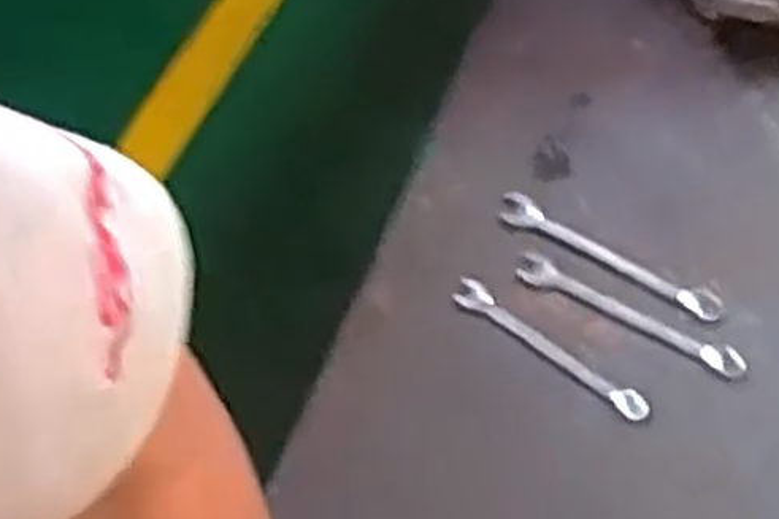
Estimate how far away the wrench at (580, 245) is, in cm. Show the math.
Opposite edges: (500, 202), (723, 315)
Physical size across the view ≈ 18.2 cm
Apparent size = √((723 - 500)² + (315 - 202)²) = 250 px
Focal length ≈ 1200 px
Distance from the camera = focal length · physical size / apparent size = 1200 · 18.2 / 250 = 87.4 cm
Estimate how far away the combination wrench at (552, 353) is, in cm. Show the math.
Opposite edges: (457, 287), (650, 416)
Physical size across the view ≈ 16.4 cm
Apparent size = √((650 - 457)² + (416 - 287)²) = 232 px
Distance from the camera = focal length · physical size / apparent size = 1200 · 16.4 / 232 = 84.8 cm
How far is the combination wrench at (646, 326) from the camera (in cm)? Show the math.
Opposite edges: (517, 262), (748, 374)
Physical size across the view ≈ 18.2 cm
Apparent size = √((748 - 517)² + (374 - 262)²) = 257 px
Distance from the camera = focal length · physical size / apparent size = 1200 · 18.2 / 257 = 85.0 cm
